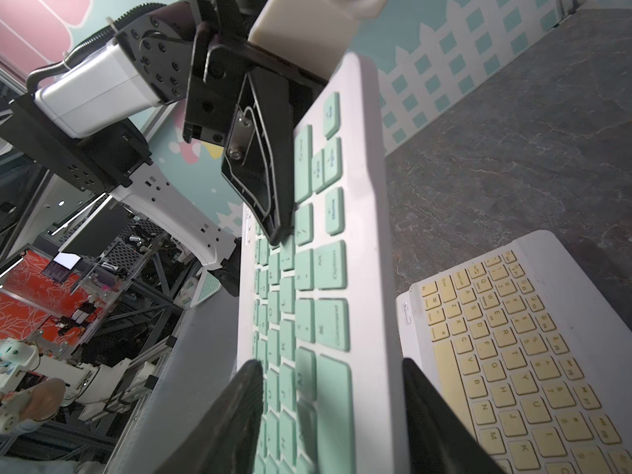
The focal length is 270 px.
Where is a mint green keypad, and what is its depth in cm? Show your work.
Location: (329, 254)
Edge pixels: (329, 244), (330, 288)
Span in the image = sqrt((330 - 329)^2 + (288 - 244)^2) = 44 px
Real span: about 1.3 cm
Depth = focal length * real span / span in the image = 270 * 1.3 / 44 = 8.0 cm
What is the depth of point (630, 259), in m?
0.225
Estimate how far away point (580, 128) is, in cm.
33.1
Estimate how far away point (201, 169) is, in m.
0.754
